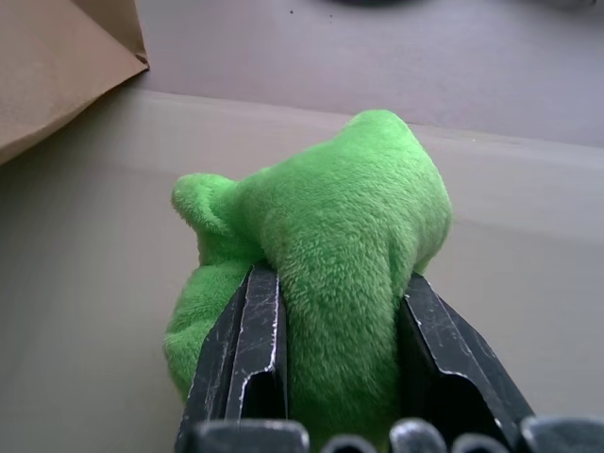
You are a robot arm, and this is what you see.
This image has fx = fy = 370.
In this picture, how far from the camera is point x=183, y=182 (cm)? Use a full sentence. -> The distance between the lens and point x=183, y=182 is 11.6 cm.
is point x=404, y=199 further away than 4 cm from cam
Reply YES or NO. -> YES.
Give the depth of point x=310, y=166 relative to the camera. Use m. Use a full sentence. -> The z-distance from the camera to point x=310, y=166 is 0.088 m.
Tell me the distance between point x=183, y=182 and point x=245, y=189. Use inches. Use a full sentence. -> Point x=245, y=189 lies at a distance from point x=183, y=182 of about 1.0 in.
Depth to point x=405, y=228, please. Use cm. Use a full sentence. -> The distance from the camera to point x=405, y=228 is 7.7 cm.
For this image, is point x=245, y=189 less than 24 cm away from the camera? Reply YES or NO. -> YES.
